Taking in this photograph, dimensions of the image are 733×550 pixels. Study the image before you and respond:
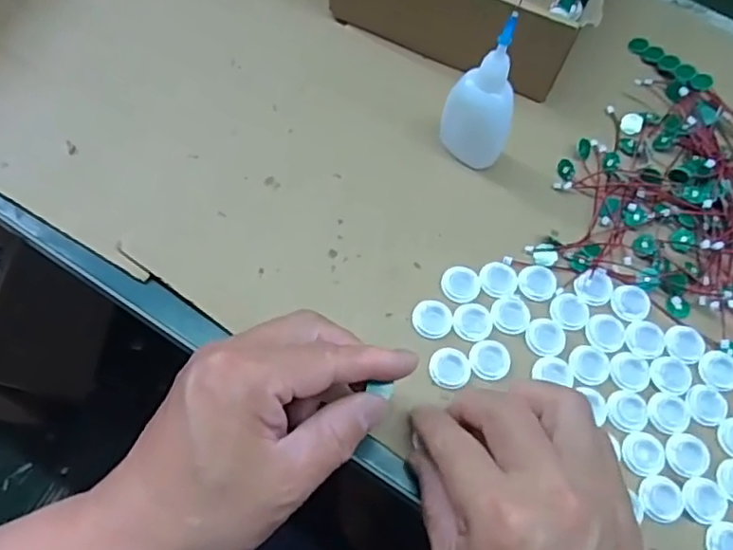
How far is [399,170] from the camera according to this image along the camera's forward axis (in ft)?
1.36

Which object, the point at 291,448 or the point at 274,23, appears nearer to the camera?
the point at 291,448

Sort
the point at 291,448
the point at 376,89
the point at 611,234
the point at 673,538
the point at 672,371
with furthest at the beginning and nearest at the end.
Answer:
the point at 376,89 → the point at 611,234 → the point at 672,371 → the point at 673,538 → the point at 291,448

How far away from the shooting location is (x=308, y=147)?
0.41 metres

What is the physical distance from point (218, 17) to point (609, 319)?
338mm

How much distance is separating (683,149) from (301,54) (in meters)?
0.27

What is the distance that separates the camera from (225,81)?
17.07 inches

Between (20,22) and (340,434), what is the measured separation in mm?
378

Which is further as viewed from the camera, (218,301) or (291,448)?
(218,301)

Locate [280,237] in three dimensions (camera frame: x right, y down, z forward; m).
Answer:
(-0.052, -0.023, 0.384)

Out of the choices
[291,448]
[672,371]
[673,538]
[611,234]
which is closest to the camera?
[291,448]

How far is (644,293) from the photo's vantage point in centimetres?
37.9

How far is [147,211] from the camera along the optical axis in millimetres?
384

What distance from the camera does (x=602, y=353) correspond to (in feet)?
1.19

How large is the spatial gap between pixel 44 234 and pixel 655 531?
0.38 meters

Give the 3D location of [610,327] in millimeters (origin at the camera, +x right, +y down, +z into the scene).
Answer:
(142, 31, 370)

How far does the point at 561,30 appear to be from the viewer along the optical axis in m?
0.41

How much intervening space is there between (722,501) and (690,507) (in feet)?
0.05

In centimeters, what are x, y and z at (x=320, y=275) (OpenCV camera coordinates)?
(-2.7, 0.0, 37.5)

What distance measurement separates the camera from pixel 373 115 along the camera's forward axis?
0.43 metres

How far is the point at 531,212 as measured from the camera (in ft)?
1.33

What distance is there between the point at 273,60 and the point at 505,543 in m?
0.34

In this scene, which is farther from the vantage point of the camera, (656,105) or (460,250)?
(656,105)
